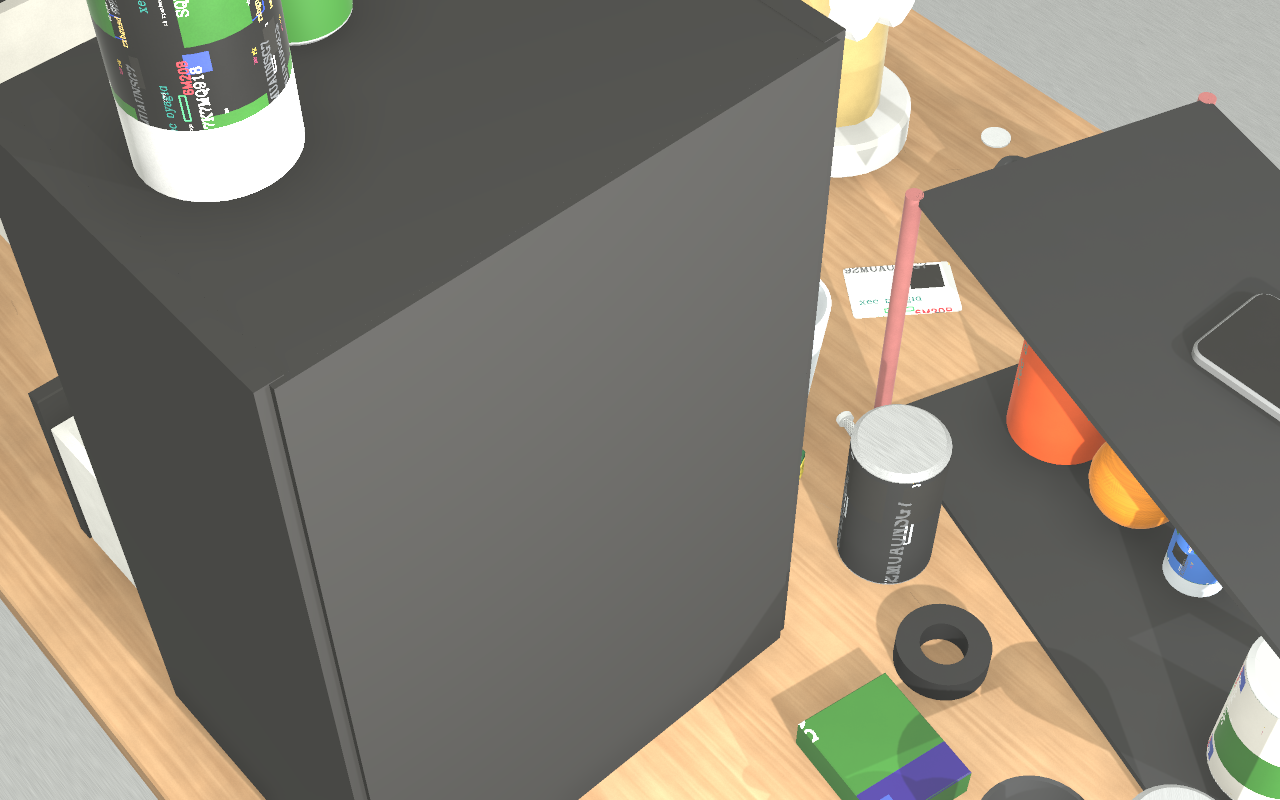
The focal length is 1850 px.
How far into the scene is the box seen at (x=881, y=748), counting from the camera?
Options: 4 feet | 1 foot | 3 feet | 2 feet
4 feet
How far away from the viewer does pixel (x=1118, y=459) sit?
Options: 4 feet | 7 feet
4 feet
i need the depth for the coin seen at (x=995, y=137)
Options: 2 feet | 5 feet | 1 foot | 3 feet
5 feet
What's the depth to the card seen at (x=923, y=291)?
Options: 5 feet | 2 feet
5 feet
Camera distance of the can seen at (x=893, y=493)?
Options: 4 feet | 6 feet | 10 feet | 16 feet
4 feet
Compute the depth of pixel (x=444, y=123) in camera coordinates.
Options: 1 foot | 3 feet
3 feet
